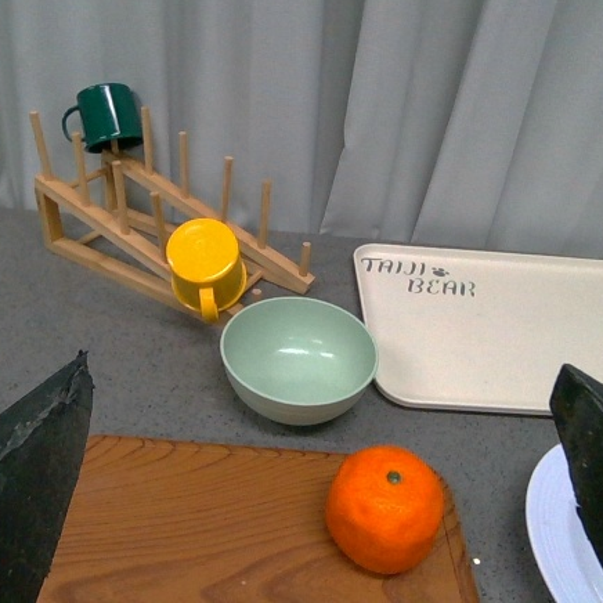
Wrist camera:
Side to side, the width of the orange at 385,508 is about 2.7 in.
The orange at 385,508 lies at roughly 12.9 in from the camera.
